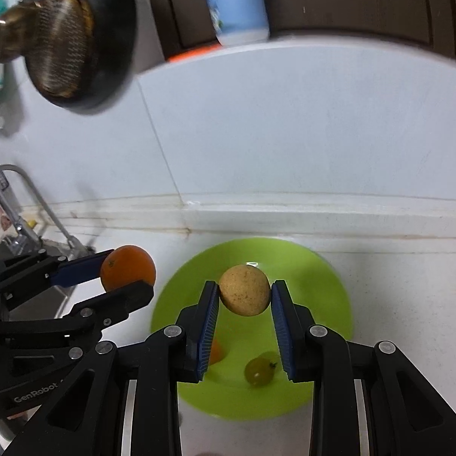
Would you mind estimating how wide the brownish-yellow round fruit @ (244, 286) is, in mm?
24 mm.
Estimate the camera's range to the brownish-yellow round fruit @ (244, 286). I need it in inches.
4.3 in.
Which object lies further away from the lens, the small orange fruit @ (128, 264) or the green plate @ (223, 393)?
The green plate.
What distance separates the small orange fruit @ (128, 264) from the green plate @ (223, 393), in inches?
6.0 in.
